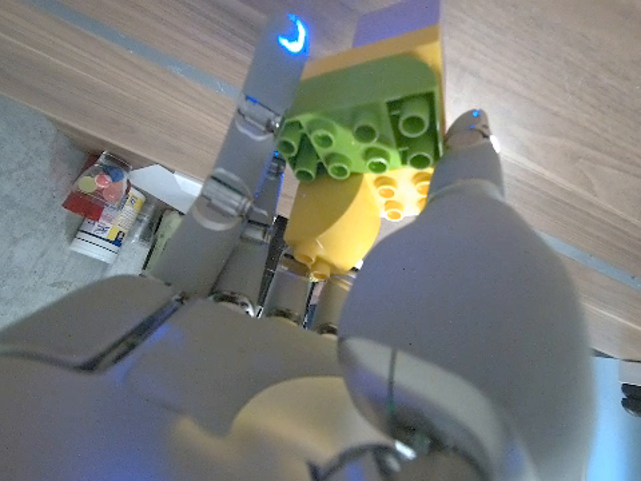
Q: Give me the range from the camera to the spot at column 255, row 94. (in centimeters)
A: 10.1 cm
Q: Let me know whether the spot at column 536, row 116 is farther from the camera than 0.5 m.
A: no
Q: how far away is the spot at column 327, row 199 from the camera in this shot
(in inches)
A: 5.4 in
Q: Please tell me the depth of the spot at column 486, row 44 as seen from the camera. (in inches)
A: 6.6 in
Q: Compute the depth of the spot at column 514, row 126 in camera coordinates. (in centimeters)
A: 20.7 cm
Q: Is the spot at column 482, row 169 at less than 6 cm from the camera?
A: no
